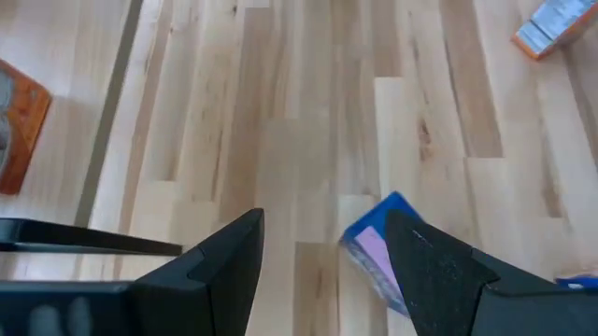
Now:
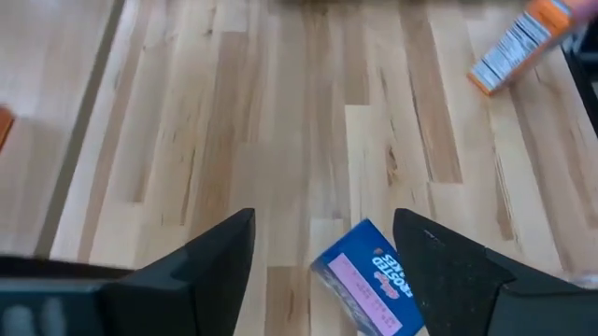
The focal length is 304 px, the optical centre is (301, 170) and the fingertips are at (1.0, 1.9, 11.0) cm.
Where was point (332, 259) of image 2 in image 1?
[359, 232]
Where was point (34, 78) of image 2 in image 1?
[66, 59]
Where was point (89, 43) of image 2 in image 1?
[114, 24]
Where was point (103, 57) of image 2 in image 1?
[128, 40]
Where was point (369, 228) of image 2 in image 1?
[398, 201]
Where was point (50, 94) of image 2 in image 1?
[83, 73]
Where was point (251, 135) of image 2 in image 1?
[278, 112]
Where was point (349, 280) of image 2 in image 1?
[378, 254]
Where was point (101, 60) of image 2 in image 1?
[126, 43]
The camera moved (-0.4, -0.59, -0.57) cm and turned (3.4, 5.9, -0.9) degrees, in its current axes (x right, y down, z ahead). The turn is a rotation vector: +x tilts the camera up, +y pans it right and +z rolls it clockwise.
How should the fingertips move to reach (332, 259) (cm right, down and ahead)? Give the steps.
Match in image 1: (359, 232)
Lens distortion: small
With the camera's turn undone = (359, 232) rotated by (-3.4, -5.9, 0.9) degrees = (327, 251)
Parallax in y = 251 - 259 = -8 px, too small to triangulate
Depth by eye ≈ 19.2 cm
Right of the camera = (x - centre x) * depth / focal length = (332 - 301) * 19.2 / 304 = 2.0 cm
Down from the camera = (y - centre y) * depth / focal length = (259 - 170) * 19.2 / 304 = 5.6 cm
Offset = (right, down, depth) - fingertips = (2.0, 5.6, 19.2) - (1.0, 1.9, 11.0) = (1.0, 3.7, 8.2) cm
Between the fingers? no
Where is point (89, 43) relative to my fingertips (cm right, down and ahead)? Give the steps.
Match in image 1: (114, 24)
Lens distortion: small, but there's too little parallax to triangulate reliably
Depth by eye ≈ 21.6 cm
Right of the camera ≈ -15.3 cm
Down from the camera ≈ -9.2 cm
Offset = (right, down, depth) - fingertips = (-15.3, -9.2, 21.6) - (1.0, 1.9, 11.0) = (-16.3, -11.1, 10.6) cm
Between the fingers? no
